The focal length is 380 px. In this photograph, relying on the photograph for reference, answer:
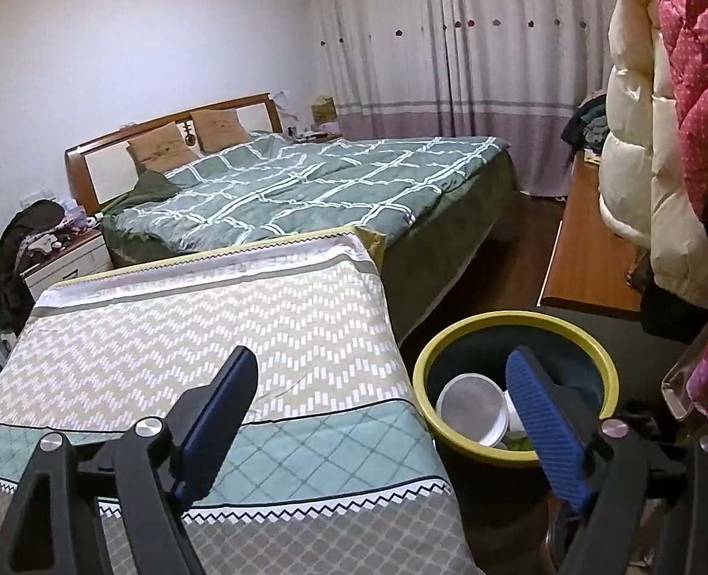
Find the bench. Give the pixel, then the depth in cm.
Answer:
(189, 362), 39.9 cm

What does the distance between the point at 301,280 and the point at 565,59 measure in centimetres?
281.2

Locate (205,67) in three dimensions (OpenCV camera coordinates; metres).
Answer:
(-1.245, -1.745, 2.485)

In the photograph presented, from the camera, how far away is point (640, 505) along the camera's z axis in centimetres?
4.9

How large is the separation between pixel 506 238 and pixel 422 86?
160.0cm

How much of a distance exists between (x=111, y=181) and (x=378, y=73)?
8.008ft

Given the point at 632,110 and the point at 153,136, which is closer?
the point at 632,110

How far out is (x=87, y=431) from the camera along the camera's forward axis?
0.992 ft

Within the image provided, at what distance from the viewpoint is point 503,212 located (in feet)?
6.490

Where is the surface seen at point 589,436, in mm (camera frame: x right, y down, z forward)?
(56, 38, 73)

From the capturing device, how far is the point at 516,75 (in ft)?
7.770

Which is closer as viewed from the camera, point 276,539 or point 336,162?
point 276,539

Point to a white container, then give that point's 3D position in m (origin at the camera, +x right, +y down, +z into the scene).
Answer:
(473, 414), at (0.139, 0.153, 0.411)

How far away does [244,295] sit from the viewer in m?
0.517

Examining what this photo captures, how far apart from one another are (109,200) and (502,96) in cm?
301.9

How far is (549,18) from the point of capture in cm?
197.8

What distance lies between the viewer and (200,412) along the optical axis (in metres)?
0.091

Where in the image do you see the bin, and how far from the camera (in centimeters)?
[513,458], 28.7 centimeters

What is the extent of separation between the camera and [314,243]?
59.7cm

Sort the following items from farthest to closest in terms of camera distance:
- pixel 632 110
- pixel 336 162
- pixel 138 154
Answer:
pixel 138 154
pixel 336 162
pixel 632 110
